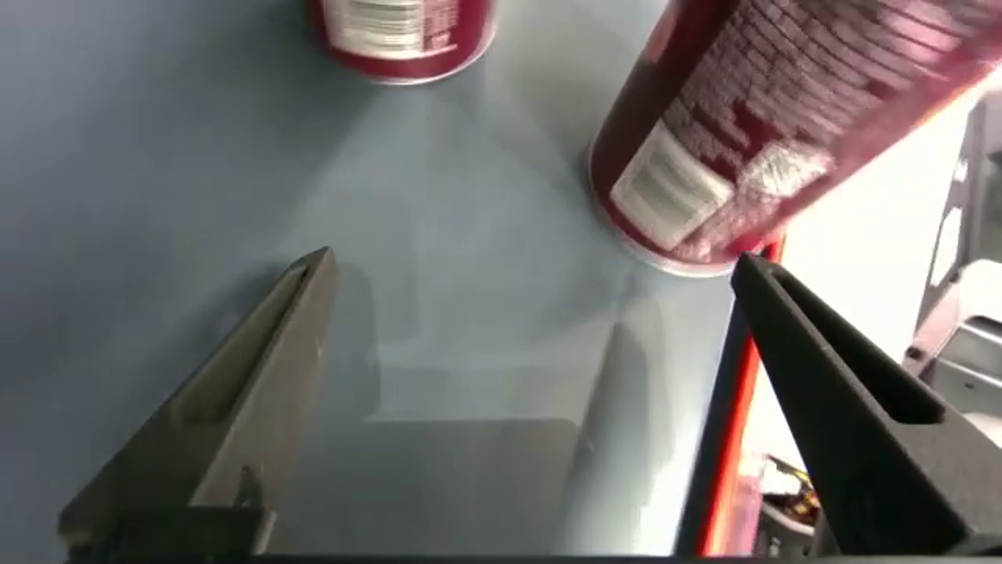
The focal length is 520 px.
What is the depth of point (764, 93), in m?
0.101
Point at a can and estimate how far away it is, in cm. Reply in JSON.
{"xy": [409, 41], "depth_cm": 15.5}
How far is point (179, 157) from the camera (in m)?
0.153
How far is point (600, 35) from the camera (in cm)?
19.0
